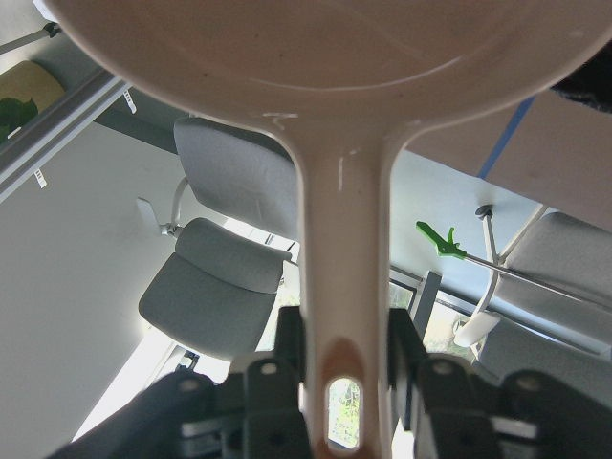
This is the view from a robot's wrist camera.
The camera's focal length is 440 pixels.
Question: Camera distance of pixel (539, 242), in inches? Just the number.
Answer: 41.9

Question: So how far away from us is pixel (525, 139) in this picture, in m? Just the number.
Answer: 0.471

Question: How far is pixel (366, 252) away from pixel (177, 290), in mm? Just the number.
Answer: 1393

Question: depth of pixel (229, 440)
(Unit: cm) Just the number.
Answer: 10.3

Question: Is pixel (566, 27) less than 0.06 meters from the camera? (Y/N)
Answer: N.

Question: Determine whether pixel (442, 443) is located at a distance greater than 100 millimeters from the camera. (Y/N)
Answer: N.

